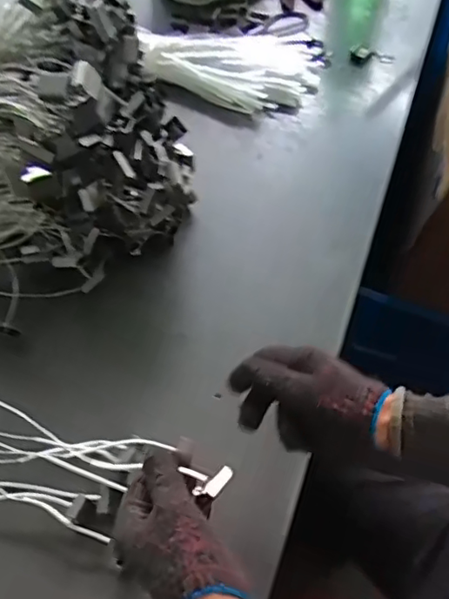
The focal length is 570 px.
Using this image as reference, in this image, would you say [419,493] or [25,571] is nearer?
[25,571]

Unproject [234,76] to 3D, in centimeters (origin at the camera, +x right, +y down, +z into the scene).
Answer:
(1.5, -33.4, 93.5)

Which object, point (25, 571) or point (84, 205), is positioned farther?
point (84, 205)

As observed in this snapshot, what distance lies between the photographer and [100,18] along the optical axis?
2.210 ft

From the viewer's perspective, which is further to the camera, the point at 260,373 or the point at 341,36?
the point at 341,36

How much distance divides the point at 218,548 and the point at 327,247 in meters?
0.466

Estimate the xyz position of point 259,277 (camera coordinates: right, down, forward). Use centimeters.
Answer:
(4.5, -2.4, 74.2)

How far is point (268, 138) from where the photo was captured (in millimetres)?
906

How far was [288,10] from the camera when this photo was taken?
1100 mm

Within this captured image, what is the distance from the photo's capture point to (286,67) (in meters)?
0.960

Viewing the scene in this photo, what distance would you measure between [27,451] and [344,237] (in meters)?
0.469

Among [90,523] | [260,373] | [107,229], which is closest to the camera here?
[260,373]

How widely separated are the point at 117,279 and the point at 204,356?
0.147 meters

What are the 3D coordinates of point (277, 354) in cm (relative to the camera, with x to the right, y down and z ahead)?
(4.8, 5.3, 51.9)

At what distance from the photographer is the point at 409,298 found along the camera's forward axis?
3.513 feet

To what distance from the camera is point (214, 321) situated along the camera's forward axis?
2.423 ft

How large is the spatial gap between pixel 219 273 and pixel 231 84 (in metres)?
0.348

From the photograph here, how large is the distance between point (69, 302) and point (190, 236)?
0.179 meters

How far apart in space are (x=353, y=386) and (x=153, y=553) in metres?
0.211

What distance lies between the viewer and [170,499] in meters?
0.396

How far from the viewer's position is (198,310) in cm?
74.0

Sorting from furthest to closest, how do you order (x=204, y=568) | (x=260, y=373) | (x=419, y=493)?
(x=419, y=493) → (x=260, y=373) → (x=204, y=568)

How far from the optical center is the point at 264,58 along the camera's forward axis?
95.6cm
